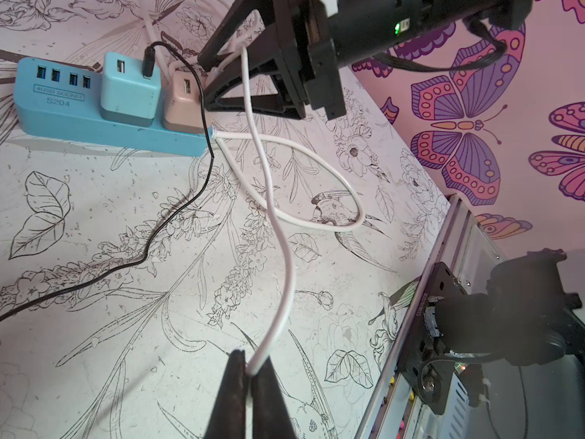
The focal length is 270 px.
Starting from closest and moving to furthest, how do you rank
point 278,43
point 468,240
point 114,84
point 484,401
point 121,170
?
point 278,43
point 114,84
point 121,170
point 484,401
point 468,240

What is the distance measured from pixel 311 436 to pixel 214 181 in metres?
0.243

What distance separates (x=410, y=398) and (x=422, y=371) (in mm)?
32

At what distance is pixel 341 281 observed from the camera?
343mm

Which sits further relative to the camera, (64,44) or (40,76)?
(64,44)

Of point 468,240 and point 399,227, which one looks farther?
point 468,240

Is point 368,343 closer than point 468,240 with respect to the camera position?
Yes

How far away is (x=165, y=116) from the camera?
0.736 feet

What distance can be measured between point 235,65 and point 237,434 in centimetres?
18.7

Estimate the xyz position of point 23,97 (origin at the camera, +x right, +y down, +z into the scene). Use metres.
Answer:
(-0.200, -0.085, 0.172)

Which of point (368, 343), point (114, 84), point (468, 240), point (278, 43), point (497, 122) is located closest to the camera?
point (278, 43)

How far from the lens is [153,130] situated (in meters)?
0.227

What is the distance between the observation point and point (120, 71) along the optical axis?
0.587 ft

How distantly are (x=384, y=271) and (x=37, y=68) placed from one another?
42.6cm

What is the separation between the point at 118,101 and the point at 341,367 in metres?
0.312

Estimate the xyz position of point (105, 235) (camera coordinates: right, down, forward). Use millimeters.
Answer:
(-153, 12, 202)

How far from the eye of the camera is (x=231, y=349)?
23.5cm

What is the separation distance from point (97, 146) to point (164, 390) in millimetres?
200

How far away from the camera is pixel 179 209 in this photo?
0.810 ft

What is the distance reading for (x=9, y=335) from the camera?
0.494ft

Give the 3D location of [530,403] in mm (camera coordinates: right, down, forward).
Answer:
(351, 259, 479)

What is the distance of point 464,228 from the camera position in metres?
0.584

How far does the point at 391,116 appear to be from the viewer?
610 millimetres
